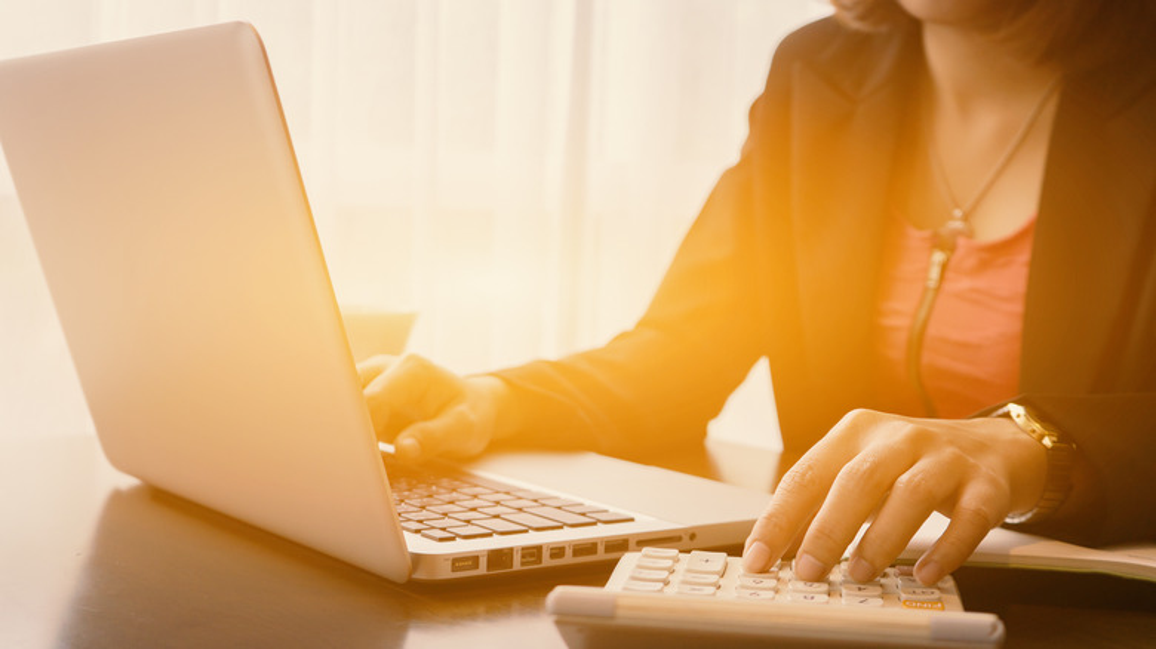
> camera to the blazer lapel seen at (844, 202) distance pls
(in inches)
roughly 58.5 in
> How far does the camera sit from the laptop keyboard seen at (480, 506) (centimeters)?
roughly 92.3 cm
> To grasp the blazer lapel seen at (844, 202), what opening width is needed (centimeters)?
roughly 8.6 cm
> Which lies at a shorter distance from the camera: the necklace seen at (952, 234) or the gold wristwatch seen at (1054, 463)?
the gold wristwatch
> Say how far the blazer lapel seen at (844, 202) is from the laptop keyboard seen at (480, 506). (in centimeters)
roughly 66.4 cm
